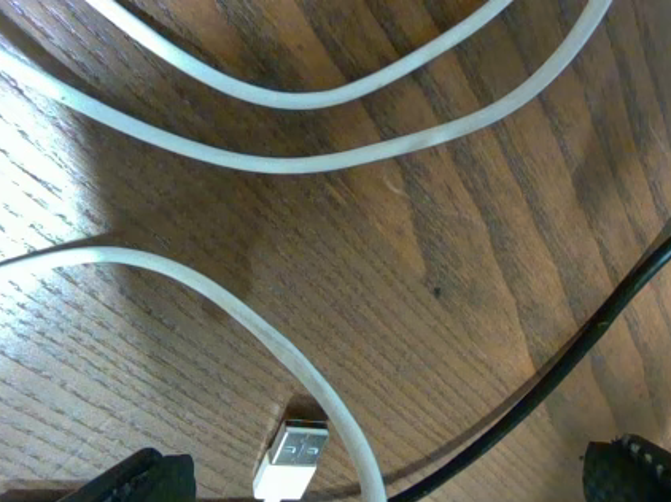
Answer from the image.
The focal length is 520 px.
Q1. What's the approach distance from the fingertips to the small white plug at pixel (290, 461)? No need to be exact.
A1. 3 cm in the pointing direction.

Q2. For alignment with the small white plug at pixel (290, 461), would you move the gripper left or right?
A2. Left.

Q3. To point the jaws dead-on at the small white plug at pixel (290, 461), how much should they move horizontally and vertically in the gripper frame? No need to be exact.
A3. Move 2 cm left and 3 cm down.

